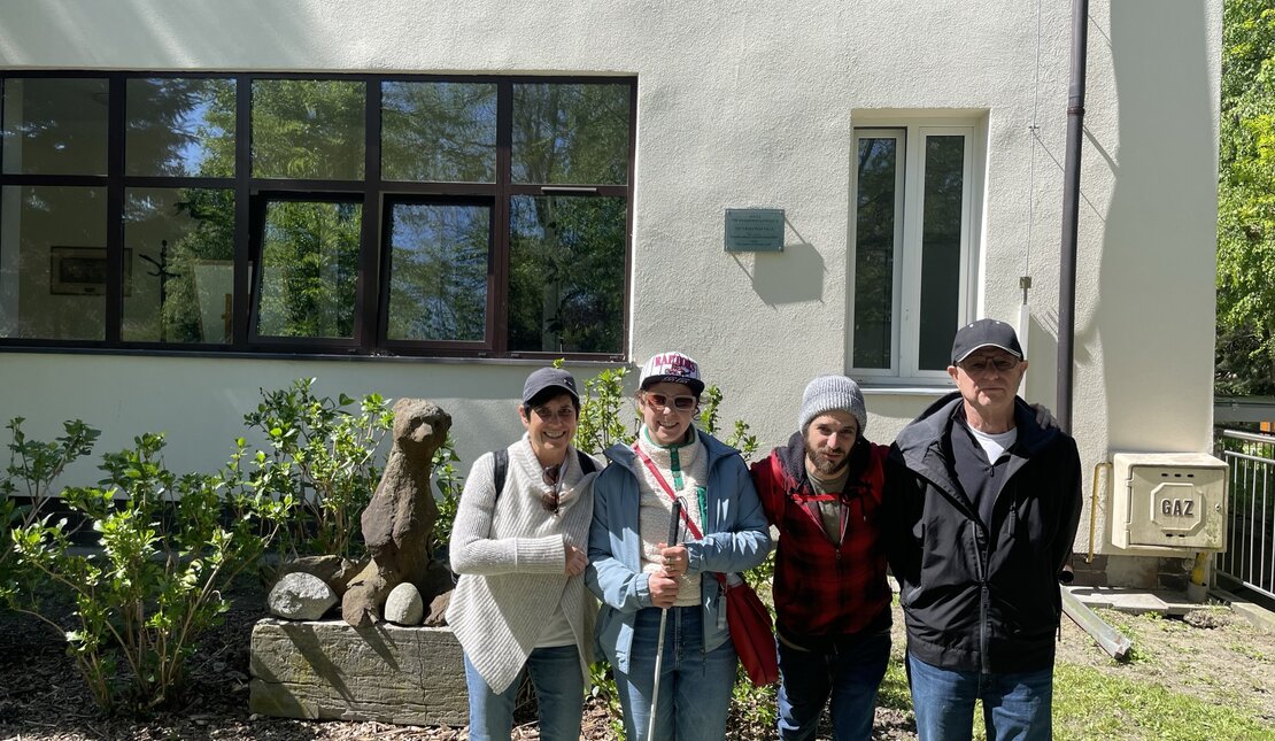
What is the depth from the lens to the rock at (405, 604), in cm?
396.5
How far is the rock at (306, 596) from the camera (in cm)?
403.9
